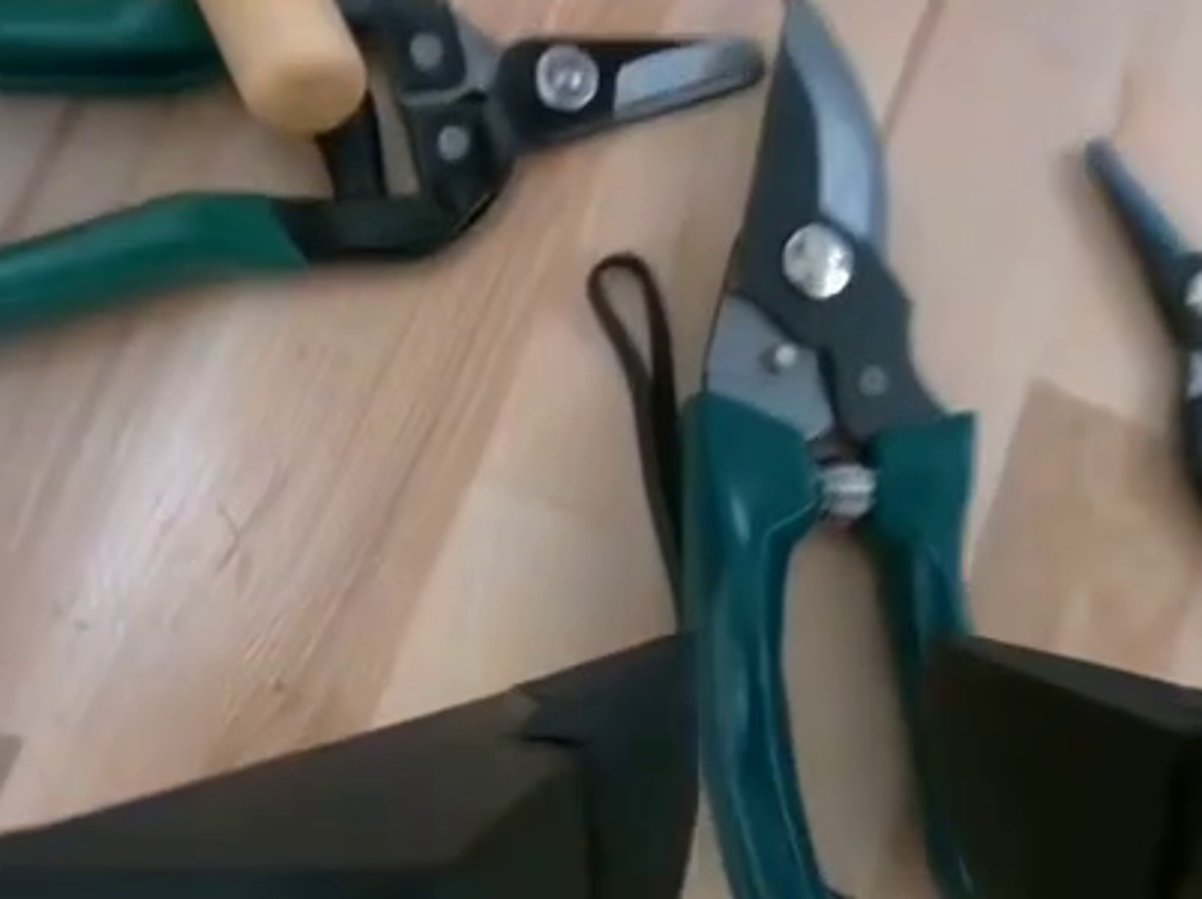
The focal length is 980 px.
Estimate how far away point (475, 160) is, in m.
0.154
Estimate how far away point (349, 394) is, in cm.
15.2
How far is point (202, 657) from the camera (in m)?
0.144
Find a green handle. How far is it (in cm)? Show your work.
Position in the image: (187, 238)
Edges: (30, 241), (47, 317)
Size in pixels = √((47 − 30)² + (317 − 241)²) = 78 px
Physical size ≈ 1.0 cm
Distance from the camera = focal length × physical size ÷ size in pixels = 980 × 1.0 ÷ 78 = 12.6 cm
